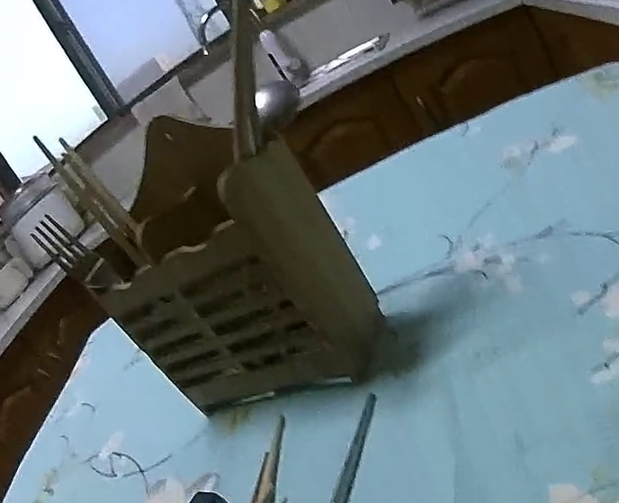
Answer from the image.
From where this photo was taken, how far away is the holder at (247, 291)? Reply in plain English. 300 mm.
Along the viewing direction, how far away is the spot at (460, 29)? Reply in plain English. Depth: 1180 mm.
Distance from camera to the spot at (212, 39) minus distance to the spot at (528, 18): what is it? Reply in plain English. That's about 769 mm.
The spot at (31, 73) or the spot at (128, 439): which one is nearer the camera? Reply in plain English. The spot at (128, 439) is closer.
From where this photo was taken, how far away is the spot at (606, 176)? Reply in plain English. Depth: 338 mm.
